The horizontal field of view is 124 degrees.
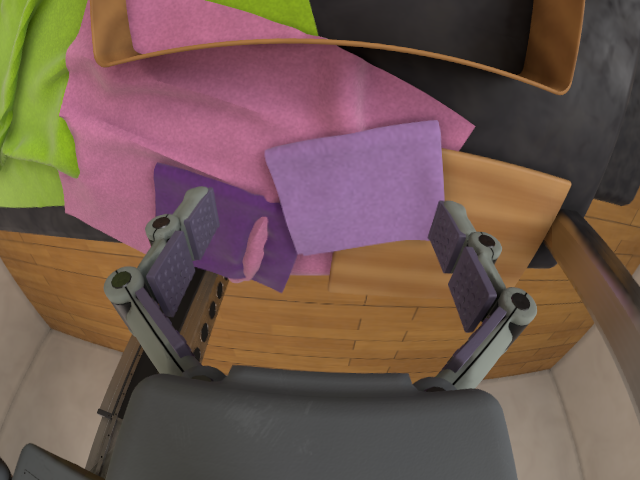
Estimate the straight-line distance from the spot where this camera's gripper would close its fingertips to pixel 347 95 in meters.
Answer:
0.10

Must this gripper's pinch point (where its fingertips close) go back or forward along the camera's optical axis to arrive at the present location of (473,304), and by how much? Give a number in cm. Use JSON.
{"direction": "back", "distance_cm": 4.4}

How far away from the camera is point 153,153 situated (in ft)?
0.75

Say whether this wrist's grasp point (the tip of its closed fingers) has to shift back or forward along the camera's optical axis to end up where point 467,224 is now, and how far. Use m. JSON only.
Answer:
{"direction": "back", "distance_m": 0.023}

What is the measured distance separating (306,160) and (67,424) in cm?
311.9

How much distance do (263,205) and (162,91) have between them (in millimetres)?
134

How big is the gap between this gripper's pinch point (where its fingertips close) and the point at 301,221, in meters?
0.12

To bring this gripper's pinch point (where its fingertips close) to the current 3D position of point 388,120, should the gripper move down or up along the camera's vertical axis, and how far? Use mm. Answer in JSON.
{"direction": "up", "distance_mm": 80}

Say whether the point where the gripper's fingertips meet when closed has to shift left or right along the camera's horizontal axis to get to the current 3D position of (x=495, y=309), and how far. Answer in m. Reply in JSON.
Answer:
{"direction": "right", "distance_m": 0.057}

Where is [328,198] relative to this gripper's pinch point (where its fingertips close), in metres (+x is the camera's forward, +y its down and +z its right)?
(0.105, -0.021, 0.005)

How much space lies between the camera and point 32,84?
0.18m

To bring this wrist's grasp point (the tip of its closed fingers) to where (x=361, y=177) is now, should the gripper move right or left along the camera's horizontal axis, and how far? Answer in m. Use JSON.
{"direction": "right", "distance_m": 0.031}

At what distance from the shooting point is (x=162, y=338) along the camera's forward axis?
0.07 metres

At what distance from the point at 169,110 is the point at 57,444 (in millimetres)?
3107

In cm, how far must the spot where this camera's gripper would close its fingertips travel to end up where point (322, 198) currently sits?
10.8

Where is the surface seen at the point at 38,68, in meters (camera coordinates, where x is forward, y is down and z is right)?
(0.169, -0.179, -0.294)

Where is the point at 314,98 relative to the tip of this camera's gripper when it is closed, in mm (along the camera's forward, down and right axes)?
(64, -92, -7)

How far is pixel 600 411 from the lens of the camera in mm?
1406

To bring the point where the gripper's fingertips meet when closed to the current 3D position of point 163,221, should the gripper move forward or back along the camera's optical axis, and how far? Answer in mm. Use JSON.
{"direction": "back", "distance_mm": 32}

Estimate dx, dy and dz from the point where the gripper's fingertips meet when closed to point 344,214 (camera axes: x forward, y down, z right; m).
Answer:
(0.118, -0.008, 0.019)
